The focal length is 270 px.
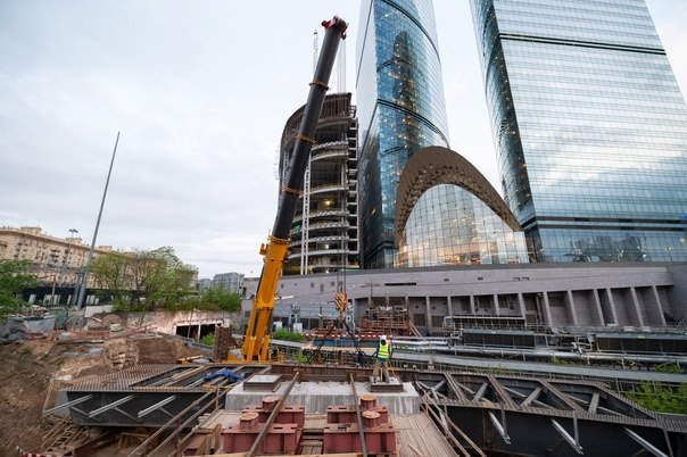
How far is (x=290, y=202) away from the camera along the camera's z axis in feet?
52.2

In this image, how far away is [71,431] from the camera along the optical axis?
12586 mm

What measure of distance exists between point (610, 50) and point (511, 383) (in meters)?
112

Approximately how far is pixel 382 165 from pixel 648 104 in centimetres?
7183

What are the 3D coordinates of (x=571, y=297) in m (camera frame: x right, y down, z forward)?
(34.14, 10.30, 41.03)

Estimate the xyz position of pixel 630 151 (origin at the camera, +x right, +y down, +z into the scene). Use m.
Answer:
(70.53, -18.85, 67.31)

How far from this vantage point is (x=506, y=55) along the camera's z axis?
77.1 meters

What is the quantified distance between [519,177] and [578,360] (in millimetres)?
61213

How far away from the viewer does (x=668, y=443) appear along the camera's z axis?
723 centimetres

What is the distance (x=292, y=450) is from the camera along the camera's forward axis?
479 cm

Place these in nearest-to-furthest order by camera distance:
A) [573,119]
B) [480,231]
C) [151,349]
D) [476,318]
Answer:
[151,349] < [476,318] < [480,231] < [573,119]

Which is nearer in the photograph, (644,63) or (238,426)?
(238,426)

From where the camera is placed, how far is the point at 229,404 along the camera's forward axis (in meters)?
7.46

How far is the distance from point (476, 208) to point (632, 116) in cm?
5904

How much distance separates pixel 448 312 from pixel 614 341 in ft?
68.4

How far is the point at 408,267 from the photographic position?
1989 inches

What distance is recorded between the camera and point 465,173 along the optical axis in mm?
57688

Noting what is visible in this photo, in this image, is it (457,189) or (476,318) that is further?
(457,189)

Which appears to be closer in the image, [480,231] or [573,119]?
[480,231]

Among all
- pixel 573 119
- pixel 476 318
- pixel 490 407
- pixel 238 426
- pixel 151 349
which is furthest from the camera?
pixel 573 119

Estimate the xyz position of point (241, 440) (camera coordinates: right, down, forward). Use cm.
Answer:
(-180, 375, 484)

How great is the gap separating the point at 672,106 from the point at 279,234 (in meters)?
112

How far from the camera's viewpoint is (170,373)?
12500 mm
